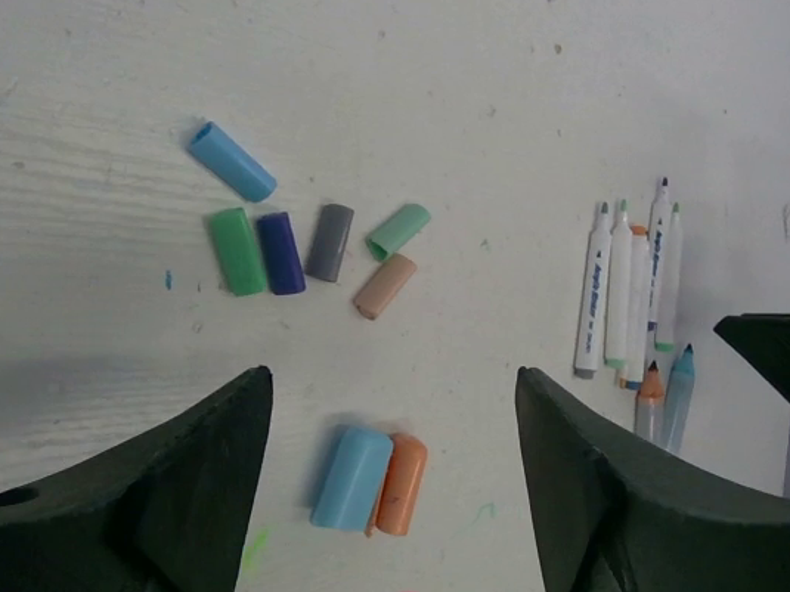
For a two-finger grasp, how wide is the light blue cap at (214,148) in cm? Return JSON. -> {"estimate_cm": 1.2}
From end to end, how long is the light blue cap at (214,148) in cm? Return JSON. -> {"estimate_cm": 3.1}
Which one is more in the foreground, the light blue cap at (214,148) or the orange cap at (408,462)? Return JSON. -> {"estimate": "light blue cap"}
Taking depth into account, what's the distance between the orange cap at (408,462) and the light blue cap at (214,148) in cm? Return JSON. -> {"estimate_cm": 15.0}
